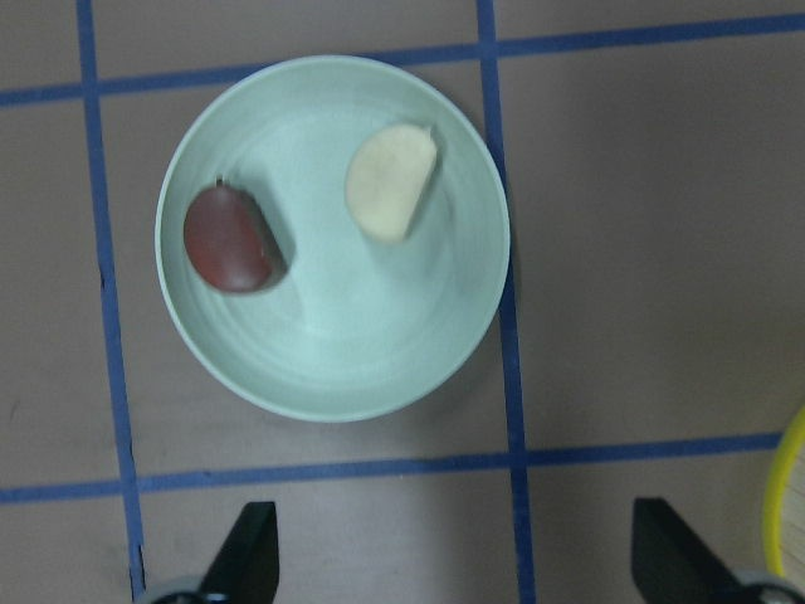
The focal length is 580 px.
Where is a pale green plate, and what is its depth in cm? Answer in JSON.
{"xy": [367, 324], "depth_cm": 34.9}
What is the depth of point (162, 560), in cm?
36.4
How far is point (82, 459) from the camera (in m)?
0.364
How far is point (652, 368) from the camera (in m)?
0.344
